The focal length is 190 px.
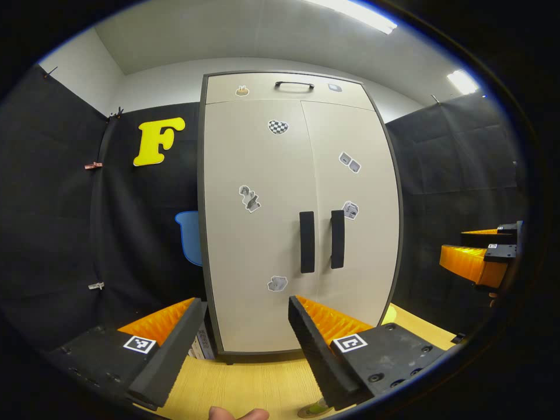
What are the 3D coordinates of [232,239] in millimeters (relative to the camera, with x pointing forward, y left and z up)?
(398, 104, -75)

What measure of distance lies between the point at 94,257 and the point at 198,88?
1329mm

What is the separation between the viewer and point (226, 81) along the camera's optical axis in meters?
0.428

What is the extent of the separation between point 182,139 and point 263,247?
85.7 centimetres

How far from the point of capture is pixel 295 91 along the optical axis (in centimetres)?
45.3

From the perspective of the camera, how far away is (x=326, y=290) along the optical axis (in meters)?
0.416

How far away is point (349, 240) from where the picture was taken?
16.75 inches

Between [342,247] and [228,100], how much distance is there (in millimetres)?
518

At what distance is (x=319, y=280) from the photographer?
414 mm

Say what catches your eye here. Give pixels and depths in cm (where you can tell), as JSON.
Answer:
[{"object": "wooden table", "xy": [251, 385]}, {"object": "tall beige cabinet", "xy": [257, 234], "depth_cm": 40.3}, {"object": "small box", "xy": [203, 345], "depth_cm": 45.1}]

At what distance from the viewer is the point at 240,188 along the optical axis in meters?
0.404

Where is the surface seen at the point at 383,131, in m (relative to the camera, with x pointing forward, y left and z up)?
(0.457, -0.328, 0.263)

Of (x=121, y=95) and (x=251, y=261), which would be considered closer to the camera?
(x=251, y=261)

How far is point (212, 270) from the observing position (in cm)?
39.2

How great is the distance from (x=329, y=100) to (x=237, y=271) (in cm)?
59.4

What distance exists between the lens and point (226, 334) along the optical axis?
1.276ft

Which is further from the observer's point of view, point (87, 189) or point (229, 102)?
point (87, 189)

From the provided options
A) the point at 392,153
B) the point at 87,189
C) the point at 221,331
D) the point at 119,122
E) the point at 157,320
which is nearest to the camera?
the point at 157,320
